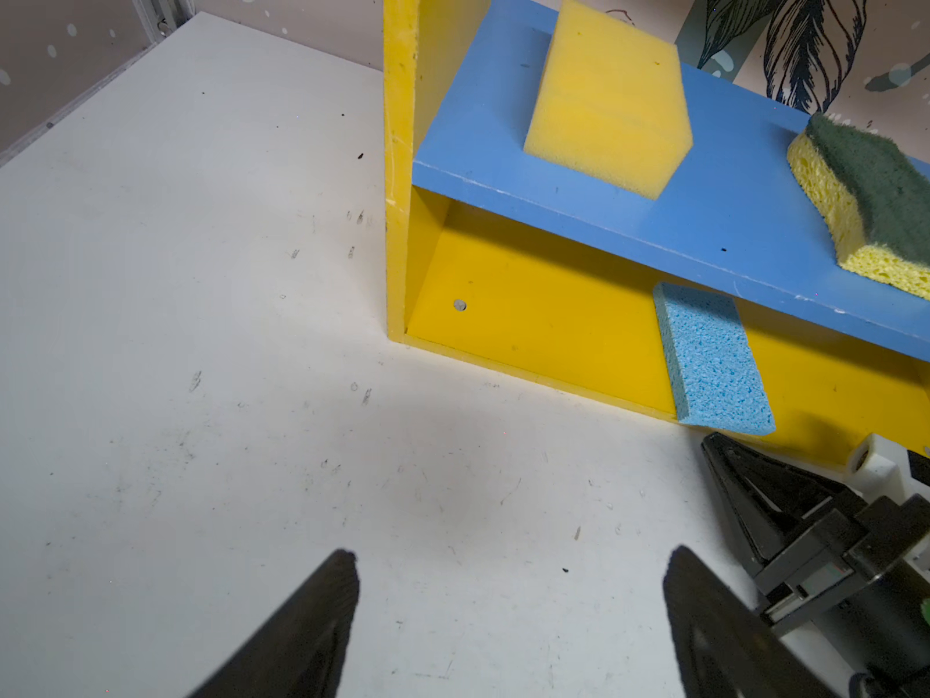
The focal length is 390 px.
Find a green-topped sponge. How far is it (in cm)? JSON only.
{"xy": [904, 241], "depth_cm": 19.2}
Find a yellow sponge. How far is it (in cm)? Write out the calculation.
Pixel: (610, 124)
Edges: (543, 74), (690, 128)
Size in pixels = √((690 - 543)² + (128 - 74)²) = 157 px
Actual size ≈ 7.1 cm
Distance from the camera = focal length × actual size / size in pixels = 390 × 7.1 / 157 = 17.6 cm
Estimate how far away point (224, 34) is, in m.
0.411
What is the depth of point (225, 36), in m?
0.408
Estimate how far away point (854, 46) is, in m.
0.424
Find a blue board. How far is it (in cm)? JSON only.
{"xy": [733, 231], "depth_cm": 20.1}
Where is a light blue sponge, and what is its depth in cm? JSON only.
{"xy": [710, 362], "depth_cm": 31.4}
